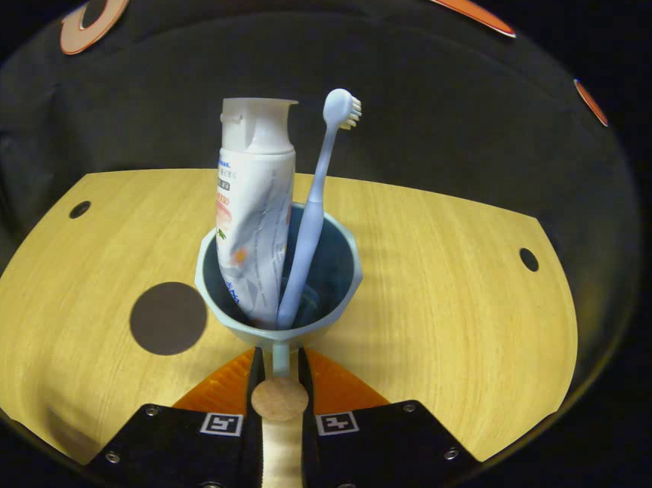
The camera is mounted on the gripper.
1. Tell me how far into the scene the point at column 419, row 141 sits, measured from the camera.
28.8 cm
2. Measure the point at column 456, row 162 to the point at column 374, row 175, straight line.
13.7 cm
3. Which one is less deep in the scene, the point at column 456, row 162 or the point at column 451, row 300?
the point at column 451, row 300
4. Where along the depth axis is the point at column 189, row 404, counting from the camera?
6.0 cm
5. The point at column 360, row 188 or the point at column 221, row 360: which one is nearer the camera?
the point at column 221, row 360
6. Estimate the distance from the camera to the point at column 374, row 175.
35.2 cm
